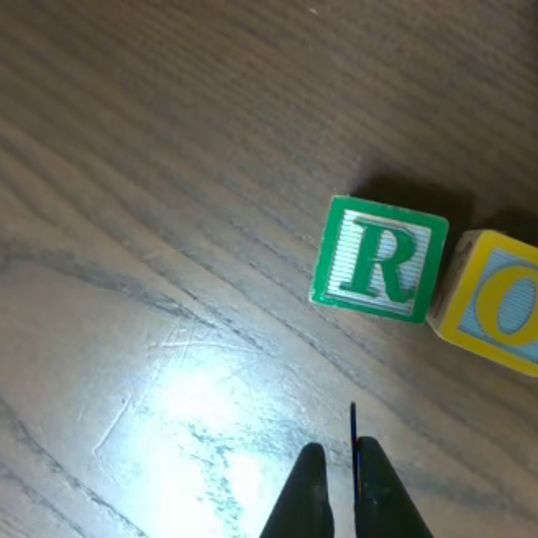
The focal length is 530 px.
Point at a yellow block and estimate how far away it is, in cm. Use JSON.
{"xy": [507, 302], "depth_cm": 13.1}
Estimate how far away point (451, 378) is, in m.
0.164
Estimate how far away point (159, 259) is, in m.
0.169
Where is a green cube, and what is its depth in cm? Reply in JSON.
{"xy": [384, 238], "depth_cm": 13.3}
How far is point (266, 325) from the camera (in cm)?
16.8
